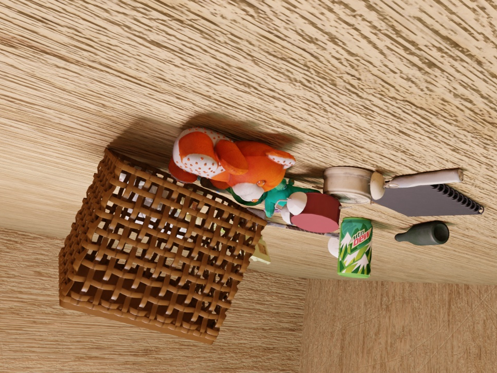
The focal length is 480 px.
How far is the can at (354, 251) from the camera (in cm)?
120.2
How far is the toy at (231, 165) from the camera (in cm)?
70.6
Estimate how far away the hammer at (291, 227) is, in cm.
131.0
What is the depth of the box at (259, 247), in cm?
125.7
